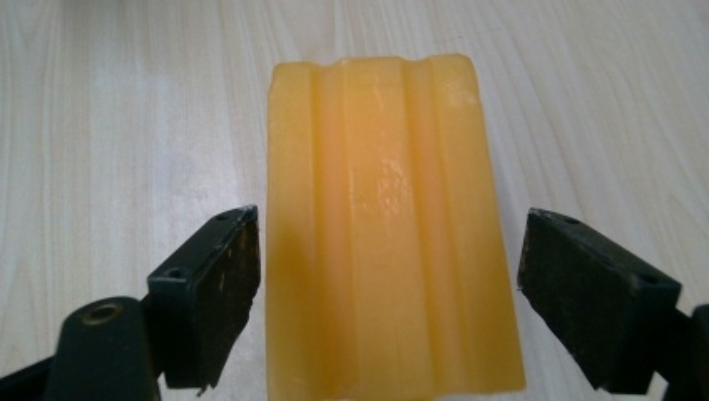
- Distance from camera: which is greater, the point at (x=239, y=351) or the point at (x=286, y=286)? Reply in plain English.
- Checking the point at (x=239, y=351) against the point at (x=286, y=286), the farther from the camera turns out to be the point at (x=239, y=351).
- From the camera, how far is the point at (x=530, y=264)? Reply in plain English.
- The range from the camera to the point at (x=530, y=264) is 93 mm.
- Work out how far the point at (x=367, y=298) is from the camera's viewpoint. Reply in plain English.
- From where the picture was taken, the point at (x=367, y=298) is about 104 mm away.
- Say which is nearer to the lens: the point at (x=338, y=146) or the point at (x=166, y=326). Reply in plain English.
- Of the point at (x=338, y=146) and the point at (x=166, y=326), the lower depth value goes to the point at (x=166, y=326).
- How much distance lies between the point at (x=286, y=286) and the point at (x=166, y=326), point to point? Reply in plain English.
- Taking depth into account, the point at (x=286, y=286) and the point at (x=166, y=326) are 43 mm apart.
